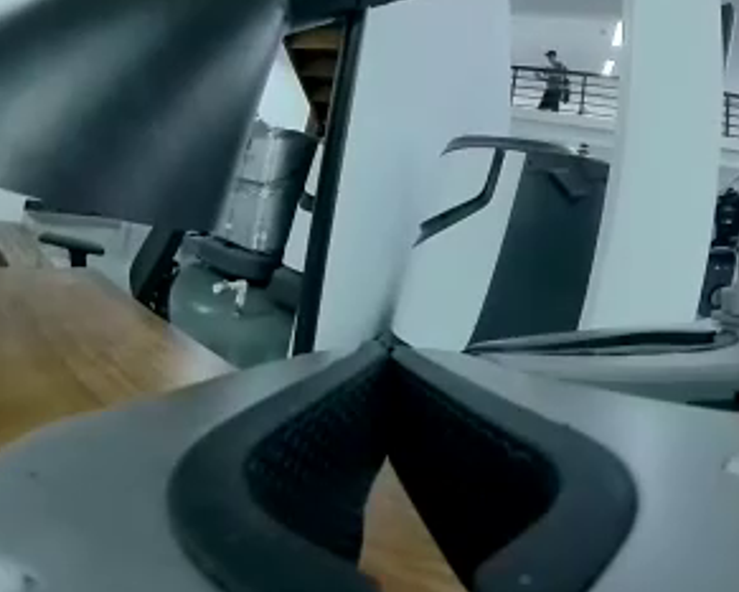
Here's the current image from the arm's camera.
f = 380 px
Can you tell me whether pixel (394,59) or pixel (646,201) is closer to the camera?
pixel (646,201)
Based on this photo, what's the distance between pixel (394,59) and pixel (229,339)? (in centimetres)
148.7
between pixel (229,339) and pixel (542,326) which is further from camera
pixel (229,339)
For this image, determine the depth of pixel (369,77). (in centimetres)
114.0
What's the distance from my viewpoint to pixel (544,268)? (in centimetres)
120.3
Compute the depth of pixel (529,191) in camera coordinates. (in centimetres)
119.7
